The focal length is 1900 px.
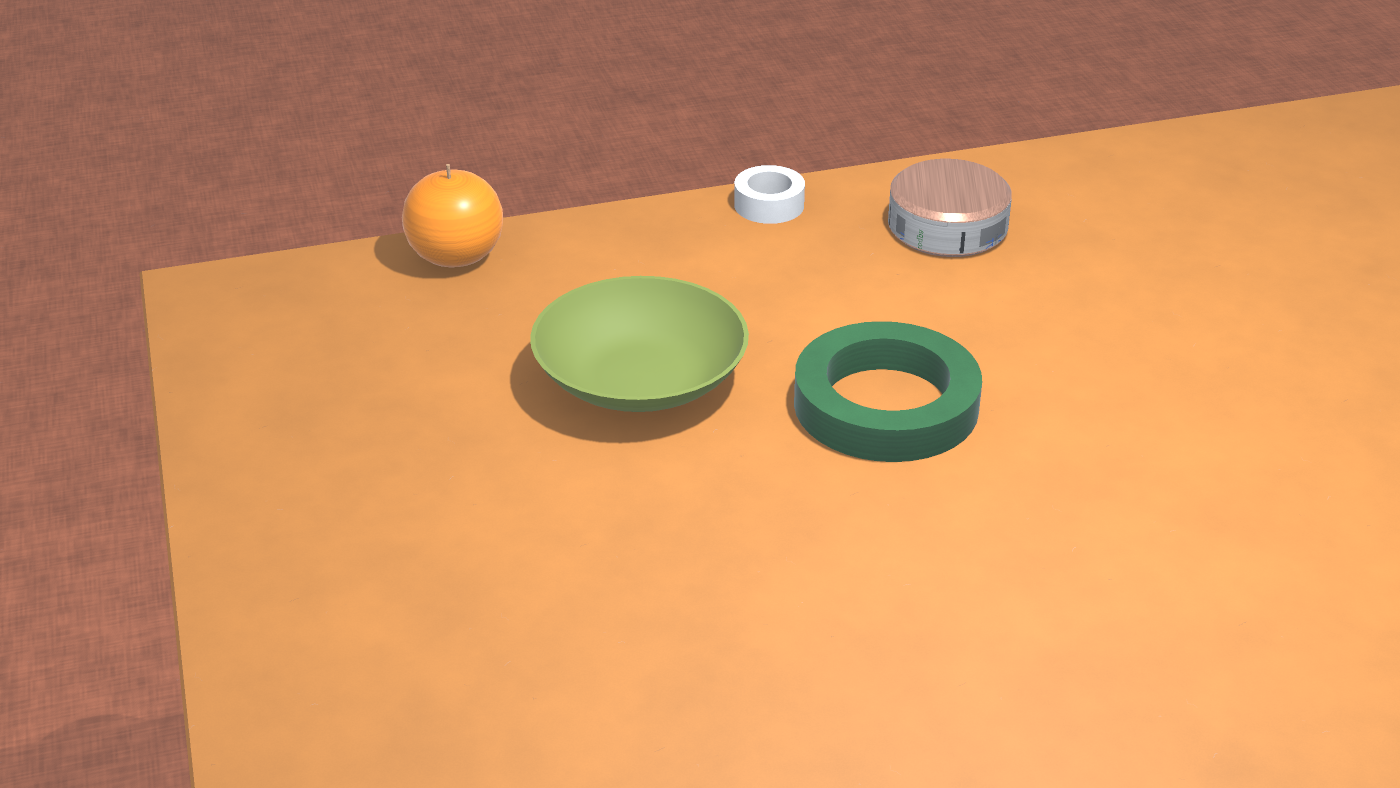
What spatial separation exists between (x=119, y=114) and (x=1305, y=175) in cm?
231.7

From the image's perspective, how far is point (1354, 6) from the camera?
355.0cm

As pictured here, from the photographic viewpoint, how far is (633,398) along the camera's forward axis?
113.3 centimetres

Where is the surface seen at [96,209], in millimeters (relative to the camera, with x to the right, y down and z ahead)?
(-940, -287, 2956)

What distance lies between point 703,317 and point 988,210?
225 millimetres

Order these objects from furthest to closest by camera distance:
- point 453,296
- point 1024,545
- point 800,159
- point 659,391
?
point 800,159 → point 453,296 → point 659,391 → point 1024,545

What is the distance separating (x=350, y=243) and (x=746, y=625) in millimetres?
475

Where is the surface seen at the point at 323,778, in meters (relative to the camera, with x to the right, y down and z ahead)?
(-0.185, 0.189, 0.935)

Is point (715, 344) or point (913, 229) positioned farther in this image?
point (913, 229)

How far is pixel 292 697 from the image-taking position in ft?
3.213

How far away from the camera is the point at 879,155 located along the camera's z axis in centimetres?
309.3

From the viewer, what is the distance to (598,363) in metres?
1.212

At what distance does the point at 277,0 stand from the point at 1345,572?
9.495 ft

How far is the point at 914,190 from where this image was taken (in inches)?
52.24

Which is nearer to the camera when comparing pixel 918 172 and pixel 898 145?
pixel 918 172

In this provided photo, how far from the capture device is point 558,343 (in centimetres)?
120.8

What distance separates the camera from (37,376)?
2.598 meters
